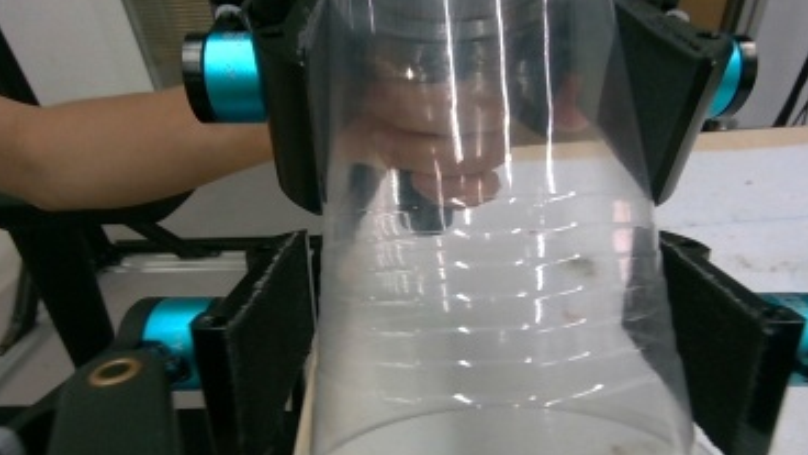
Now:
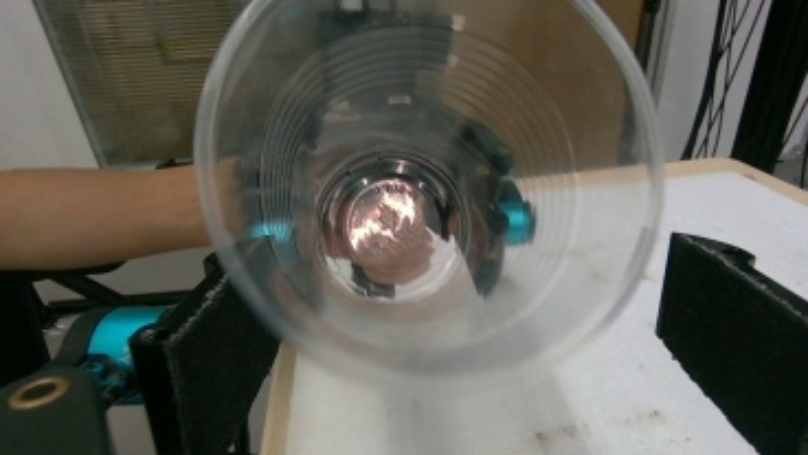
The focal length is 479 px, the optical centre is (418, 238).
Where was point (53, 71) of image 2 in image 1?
[119, 14]
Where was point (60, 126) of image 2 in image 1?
[126, 70]
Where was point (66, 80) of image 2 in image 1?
[132, 23]
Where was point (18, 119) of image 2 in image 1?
[88, 63]
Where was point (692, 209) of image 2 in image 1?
[805, 186]
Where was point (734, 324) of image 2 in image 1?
on the gripper
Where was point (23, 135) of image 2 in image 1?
[92, 78]
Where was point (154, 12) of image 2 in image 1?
out of view
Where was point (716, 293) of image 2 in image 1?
on the gripper
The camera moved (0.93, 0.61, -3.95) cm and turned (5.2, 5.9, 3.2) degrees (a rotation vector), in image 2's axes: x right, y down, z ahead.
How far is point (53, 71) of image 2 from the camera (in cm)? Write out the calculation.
Same point in image 1: (119, 14)
Lens distortion: small
With the camera's turn undone = (119, 14) rotated by (-5.2, -5.9, -3.2) degrees = (47, 69)
Disparity in x = 47 - 53 = -6 px, too small to triangulate
Estimated depth ≈ 193.9 cm
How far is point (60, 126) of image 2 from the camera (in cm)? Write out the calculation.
Same point in image 1: (126, 70)
Lens distortion: small
With the camera's turn undone = (126, 70) rotated by (-5.2, -5.9, -3.2) degrees = (54, 126)
Disparity in x = 54 - 60 = -6 px, too small to triangulate
Estimated depth ≈ 204.4 cm
